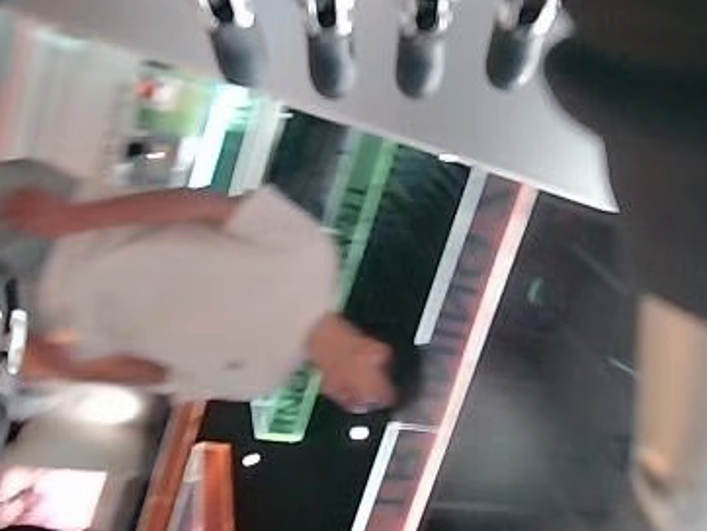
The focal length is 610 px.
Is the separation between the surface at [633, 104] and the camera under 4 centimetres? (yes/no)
no
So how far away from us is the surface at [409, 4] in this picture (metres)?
0.162 metres
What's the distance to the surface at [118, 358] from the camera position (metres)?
1.134 metres
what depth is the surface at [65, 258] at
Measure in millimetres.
1085 millimetres
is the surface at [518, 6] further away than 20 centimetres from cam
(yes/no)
no
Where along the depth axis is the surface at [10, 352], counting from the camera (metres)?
0.551 metres
